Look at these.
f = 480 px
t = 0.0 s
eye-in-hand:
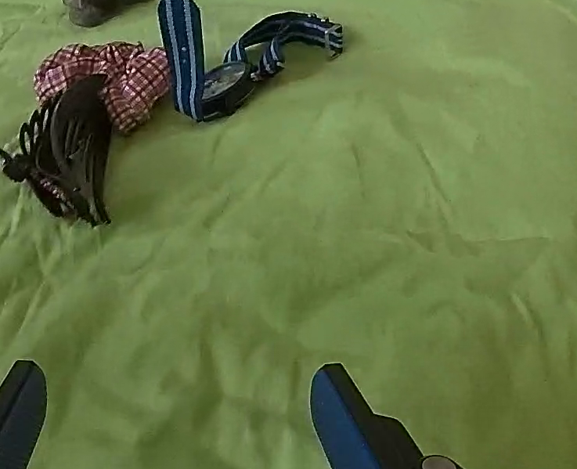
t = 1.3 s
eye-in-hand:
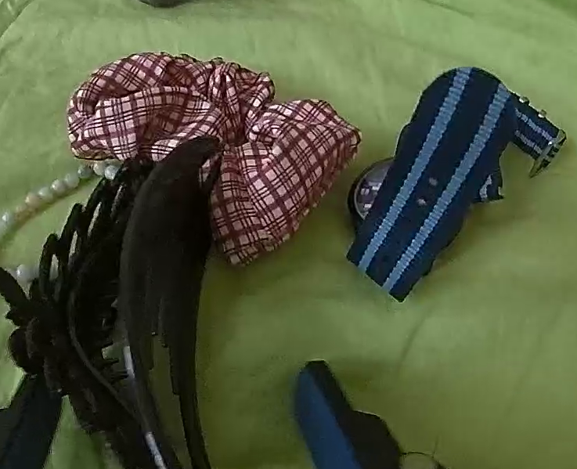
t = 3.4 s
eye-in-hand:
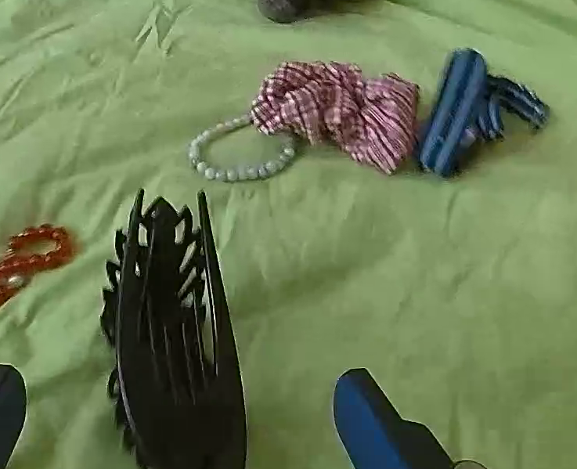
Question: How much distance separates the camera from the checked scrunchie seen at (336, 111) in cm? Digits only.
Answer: 24.7

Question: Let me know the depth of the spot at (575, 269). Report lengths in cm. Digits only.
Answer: 21.0

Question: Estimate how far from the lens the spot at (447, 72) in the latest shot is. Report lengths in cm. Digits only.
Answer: 20.2

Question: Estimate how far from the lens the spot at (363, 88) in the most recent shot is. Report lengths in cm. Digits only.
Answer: 26.4

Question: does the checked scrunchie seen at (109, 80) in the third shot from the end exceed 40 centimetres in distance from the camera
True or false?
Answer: False

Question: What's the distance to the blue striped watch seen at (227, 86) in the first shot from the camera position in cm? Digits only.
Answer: 25.1

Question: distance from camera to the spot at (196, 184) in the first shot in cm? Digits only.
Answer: 22.1

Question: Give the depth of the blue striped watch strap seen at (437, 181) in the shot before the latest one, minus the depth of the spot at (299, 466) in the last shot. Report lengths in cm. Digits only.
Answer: -5.2

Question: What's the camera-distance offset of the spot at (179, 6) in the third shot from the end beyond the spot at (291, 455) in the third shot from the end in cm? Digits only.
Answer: 5.1

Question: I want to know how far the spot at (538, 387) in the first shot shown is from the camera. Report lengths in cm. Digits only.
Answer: 14.8

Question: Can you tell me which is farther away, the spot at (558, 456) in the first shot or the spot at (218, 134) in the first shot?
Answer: spot at (218, 134) in the first shot

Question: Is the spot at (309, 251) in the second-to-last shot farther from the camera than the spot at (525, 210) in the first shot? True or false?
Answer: False

